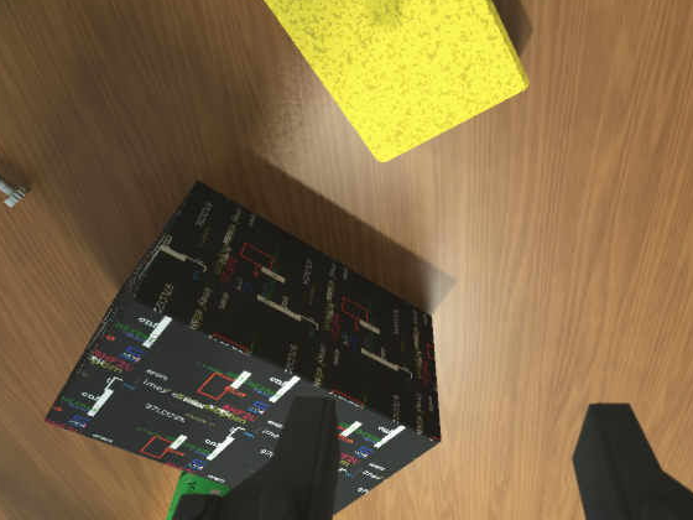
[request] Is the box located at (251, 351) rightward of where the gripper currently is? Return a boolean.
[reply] False
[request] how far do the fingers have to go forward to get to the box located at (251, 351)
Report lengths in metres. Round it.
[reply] 0.07 metres.
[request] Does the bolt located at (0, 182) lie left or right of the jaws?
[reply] Left.
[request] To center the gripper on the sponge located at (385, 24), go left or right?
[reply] Left.
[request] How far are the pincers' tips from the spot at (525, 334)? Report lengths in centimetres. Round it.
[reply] 21 centimetres.
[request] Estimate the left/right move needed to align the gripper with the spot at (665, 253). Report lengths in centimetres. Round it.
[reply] 12 centimetres right.
